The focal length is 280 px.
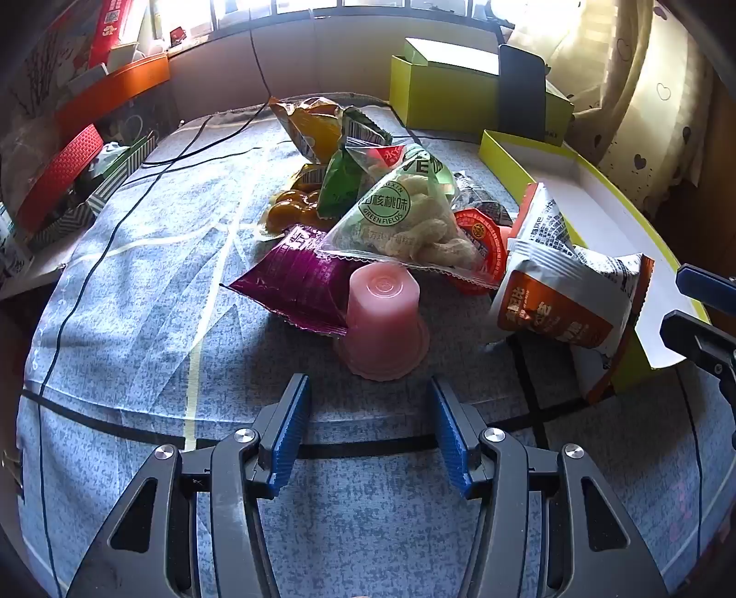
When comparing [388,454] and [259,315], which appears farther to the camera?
[259,315]

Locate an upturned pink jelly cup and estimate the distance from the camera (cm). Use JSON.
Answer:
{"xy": [383, 322], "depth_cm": 10.5}

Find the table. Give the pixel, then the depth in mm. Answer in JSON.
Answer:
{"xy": [138, 276], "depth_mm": 165}

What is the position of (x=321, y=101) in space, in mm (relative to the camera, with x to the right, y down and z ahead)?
(-37, -173, 188)

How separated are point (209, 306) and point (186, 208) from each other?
0.14 meters

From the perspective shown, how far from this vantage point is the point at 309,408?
0.384ft

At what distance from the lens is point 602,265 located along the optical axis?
9.1 centimetres

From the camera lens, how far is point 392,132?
30.3cm

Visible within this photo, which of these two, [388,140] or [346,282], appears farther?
[388,140]

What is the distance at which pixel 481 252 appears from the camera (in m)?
0.14

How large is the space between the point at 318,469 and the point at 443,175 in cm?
15.2

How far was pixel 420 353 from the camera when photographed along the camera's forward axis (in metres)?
0.13

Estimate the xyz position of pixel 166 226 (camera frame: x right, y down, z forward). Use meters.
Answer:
(-0.178, -0.074, 0.200)

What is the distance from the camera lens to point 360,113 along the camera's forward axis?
153 mm

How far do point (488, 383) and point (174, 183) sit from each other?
1.175 feet

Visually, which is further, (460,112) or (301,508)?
(460,112)

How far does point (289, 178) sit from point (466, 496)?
0.26m

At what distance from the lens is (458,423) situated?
3.30 inches

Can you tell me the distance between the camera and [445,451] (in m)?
0.09
